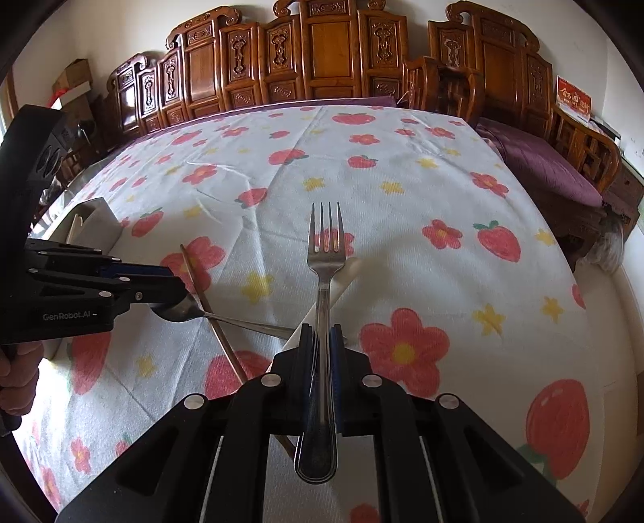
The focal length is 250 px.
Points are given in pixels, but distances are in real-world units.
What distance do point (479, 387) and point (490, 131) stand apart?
0.857 m

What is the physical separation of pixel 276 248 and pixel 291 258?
0.018m

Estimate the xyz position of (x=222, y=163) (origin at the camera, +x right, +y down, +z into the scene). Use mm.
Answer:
(-141, -155, 314)

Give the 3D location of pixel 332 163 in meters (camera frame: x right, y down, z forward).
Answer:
(0.014, -0.129, 0.277)

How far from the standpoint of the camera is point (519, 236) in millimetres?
183

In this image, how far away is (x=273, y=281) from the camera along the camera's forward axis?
174 mm

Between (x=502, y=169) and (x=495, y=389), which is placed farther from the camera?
(x=502, y=169)

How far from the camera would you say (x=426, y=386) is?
0.119 m

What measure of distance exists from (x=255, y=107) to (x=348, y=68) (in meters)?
0.468

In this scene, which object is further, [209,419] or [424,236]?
[424,236]

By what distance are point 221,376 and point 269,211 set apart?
153 mm

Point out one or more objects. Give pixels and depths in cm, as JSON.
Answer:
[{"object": "metal fork", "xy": [324, 258], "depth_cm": 16.7}, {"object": "metal spoon", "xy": [181, 309], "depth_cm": 15.0}]

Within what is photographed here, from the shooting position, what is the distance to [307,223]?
211 millimetres

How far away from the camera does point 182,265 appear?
0.636ft

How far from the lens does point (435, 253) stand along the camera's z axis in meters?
0.178

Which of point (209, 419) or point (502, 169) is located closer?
point (209, 419)

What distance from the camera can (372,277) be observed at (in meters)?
0.170

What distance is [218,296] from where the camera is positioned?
17.0 cm
